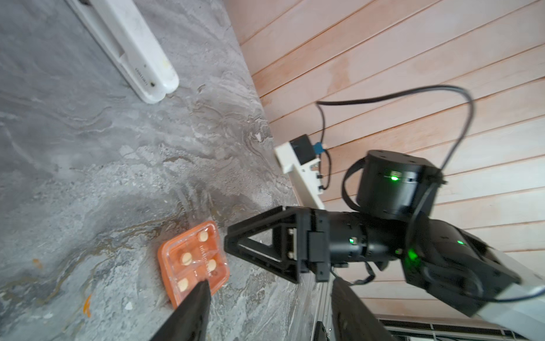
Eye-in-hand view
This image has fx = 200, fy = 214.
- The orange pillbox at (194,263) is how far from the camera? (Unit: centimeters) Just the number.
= 19.9
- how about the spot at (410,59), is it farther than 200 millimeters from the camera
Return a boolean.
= True
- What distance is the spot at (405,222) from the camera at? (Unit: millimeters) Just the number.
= 232
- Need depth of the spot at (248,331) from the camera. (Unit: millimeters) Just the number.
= 257
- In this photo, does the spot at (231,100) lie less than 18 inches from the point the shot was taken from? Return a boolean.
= True
